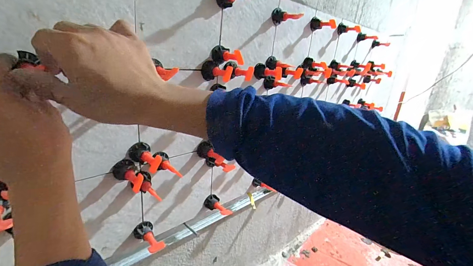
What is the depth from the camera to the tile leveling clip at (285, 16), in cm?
50.1
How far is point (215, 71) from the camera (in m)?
0.397
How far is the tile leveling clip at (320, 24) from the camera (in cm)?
60.0
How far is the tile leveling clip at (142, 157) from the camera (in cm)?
36.3
